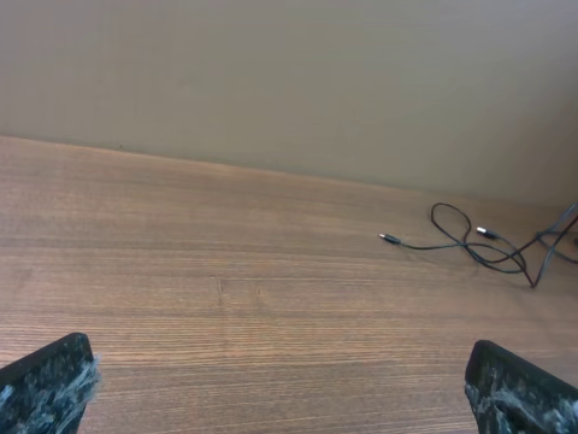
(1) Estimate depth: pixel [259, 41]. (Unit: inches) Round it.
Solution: Roughly 22 inches from the viewpoint.
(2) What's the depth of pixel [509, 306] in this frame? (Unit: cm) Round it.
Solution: That's 47 centimetres.
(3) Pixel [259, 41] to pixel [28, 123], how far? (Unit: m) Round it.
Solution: Close to 0.34 metres.
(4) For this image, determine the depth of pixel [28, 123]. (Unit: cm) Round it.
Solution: It's 53 centimetres away.
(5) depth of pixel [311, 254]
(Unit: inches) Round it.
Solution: It's about 18 inches away.
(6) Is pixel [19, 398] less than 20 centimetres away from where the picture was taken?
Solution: Yes.
